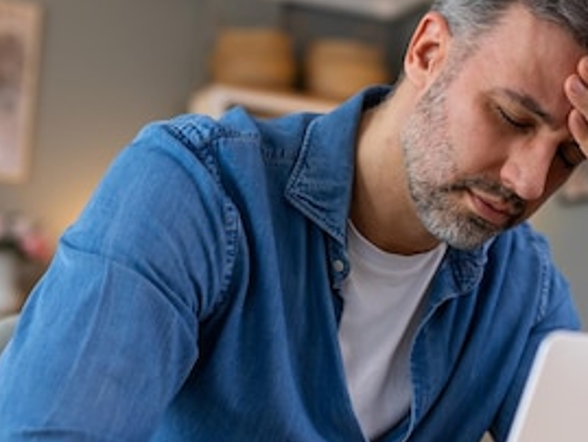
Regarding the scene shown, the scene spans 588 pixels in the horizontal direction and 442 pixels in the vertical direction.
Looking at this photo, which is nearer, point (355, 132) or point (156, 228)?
point (156, 228)

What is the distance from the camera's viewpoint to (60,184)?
5597 millimetres

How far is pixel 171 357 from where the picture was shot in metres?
0.99

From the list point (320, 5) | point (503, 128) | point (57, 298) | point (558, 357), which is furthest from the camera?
point (320, 5)

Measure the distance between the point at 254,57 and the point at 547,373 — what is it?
16.3 feet

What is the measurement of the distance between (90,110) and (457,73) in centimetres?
460

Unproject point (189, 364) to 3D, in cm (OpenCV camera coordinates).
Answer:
(-8, 12, 104)

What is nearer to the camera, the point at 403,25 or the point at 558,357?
the point at 558,357

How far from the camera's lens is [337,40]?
5.86m

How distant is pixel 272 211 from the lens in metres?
1.16

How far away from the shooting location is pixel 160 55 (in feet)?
19.0

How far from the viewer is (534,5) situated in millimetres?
1116

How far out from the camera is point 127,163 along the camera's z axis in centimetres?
111

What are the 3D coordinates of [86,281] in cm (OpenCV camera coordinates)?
(-15, 4, 96)

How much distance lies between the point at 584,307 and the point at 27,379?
359cm

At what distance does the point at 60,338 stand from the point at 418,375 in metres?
0.43

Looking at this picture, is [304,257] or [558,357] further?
[304,257]

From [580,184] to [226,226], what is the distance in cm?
334

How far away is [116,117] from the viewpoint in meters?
5.70

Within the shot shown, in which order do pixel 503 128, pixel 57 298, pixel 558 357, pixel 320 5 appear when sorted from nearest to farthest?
pixel 558 357 → pixel 57 298 → pixel 503 128 → pixel 320 5

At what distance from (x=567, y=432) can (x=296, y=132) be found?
66 cm

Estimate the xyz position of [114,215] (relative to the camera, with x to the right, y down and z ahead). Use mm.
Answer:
(-141, -4, 1030)

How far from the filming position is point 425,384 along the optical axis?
1.23 metres
